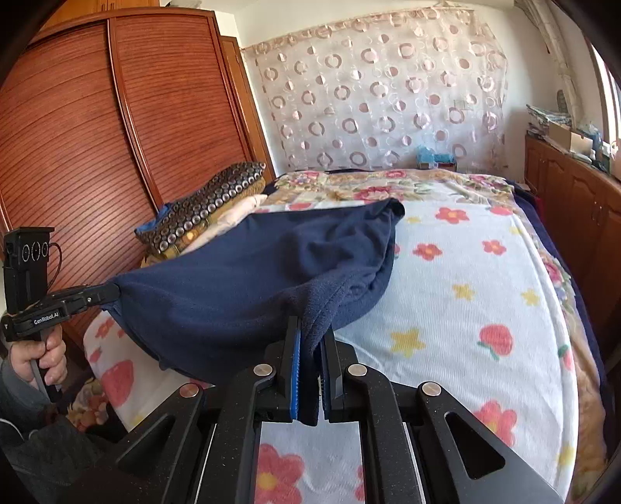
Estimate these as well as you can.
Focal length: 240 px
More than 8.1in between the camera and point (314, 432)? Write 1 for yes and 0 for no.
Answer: 0
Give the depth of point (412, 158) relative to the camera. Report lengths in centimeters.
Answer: Looks like 173.6cm.
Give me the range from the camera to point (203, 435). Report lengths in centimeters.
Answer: Its depth is about 5.9cm.
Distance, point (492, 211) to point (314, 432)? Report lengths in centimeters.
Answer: approx 35.6cm
